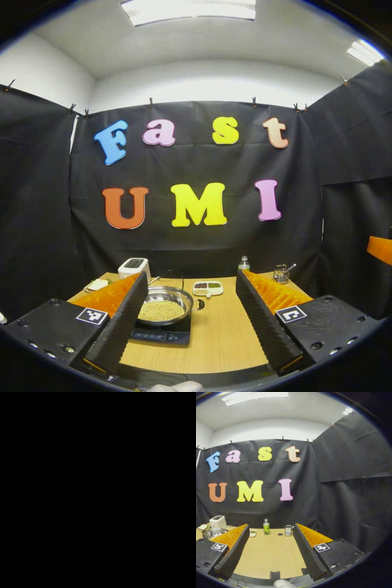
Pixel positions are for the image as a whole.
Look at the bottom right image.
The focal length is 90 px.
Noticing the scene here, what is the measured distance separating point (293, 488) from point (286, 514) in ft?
1.27

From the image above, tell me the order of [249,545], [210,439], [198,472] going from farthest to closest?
1. [210,439]
2. [198,472]
3. [249,545]

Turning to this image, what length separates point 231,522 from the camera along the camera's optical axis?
2.887 feet

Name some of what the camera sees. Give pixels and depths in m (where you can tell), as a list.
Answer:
- green bottle (266, 527): 0.753 m
- pot (213, 533): 0.442 m
- wire utensil holder (288, 530)

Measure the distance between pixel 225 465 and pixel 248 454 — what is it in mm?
401

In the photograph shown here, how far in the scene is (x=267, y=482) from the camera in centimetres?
109.1

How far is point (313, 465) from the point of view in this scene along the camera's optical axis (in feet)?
4.00

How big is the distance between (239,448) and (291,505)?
1252 mm

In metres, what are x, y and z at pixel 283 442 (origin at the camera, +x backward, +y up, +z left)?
(-1.222, 0.861, 0.126)

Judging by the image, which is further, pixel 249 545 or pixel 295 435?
pixel 295 435

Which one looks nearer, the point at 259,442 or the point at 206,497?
the point at 206,497

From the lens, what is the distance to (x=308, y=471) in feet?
3.94

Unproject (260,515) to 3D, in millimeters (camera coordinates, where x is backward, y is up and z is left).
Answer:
(-1003, -376, 414)

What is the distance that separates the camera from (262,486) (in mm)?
1067

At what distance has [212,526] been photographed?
531mm

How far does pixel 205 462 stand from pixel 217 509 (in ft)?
3.11

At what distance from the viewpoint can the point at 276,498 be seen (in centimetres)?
107.4

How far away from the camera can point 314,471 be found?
120.9cm
